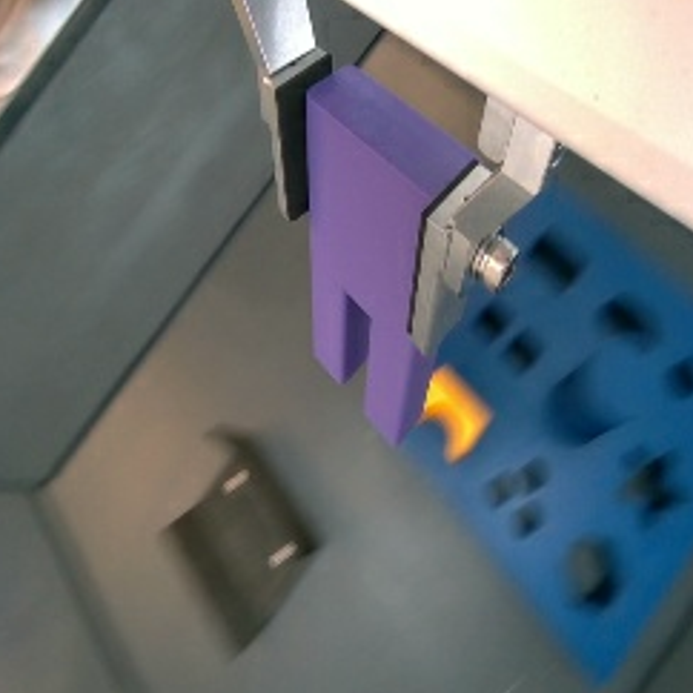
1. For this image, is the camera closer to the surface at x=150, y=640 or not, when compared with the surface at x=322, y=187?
No
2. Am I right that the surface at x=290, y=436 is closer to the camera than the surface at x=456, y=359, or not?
No
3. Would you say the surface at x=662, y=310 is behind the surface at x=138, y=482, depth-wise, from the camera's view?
No
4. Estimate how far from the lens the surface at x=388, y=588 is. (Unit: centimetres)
43 cm
